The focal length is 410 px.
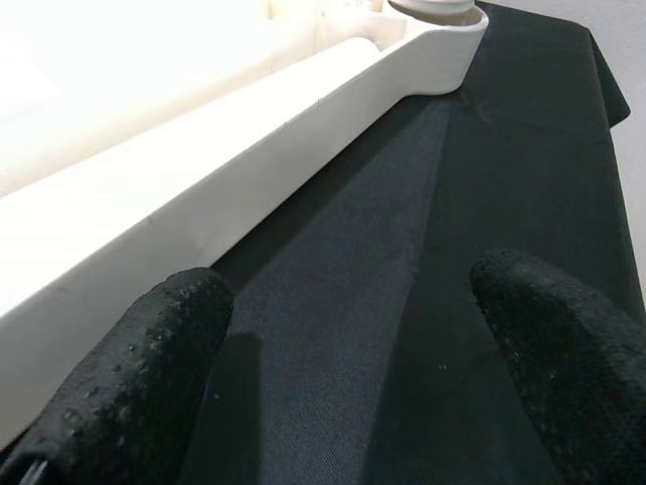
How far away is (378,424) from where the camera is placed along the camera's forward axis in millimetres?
116

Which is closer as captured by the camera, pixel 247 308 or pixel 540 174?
pixel 247 308

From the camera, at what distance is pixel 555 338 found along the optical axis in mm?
72

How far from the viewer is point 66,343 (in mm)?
88

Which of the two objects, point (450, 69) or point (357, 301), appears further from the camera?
point (450, 69)

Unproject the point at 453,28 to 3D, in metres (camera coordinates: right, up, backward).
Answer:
(0.072, 0.120, -0.226)

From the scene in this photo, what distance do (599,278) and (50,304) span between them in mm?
187

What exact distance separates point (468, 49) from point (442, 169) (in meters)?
0.096

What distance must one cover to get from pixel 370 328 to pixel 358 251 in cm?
3.5

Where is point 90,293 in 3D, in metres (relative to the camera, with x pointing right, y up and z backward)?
(-0.052, -0.011, -0.090)

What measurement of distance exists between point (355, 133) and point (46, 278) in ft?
0.504

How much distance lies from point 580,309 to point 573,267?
11.6 centimetres

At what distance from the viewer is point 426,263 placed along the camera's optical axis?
15.9 cm

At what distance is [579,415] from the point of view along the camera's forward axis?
0.065m

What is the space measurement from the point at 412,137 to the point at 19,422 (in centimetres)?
20.1

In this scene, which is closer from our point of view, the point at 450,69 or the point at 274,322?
the point at 274,322

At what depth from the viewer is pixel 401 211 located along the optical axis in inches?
7.04

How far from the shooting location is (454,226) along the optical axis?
174 millimetres

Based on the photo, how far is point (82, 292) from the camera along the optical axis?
8.8 centimetres

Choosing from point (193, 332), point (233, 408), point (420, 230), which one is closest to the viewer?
point (193, 332)

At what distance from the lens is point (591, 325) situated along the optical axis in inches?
2.58

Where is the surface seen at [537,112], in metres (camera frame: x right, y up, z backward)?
(0.135, 0.083, -0.259)

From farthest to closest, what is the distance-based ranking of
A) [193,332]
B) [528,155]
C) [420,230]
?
[528,155]
[420,230]
[193,332]
